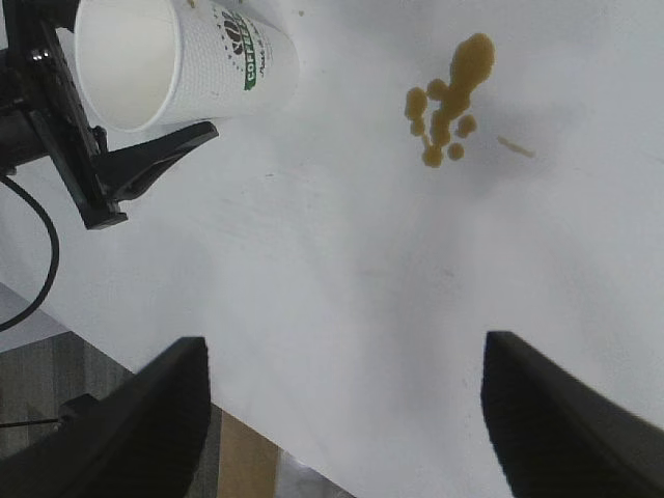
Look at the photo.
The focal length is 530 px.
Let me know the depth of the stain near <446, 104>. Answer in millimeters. 299
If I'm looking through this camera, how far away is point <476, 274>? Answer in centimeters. 30.6
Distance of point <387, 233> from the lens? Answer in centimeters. 33.3
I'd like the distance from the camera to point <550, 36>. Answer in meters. 0.266
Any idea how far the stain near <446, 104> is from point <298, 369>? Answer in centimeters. 21.0
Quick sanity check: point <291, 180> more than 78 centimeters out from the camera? No.
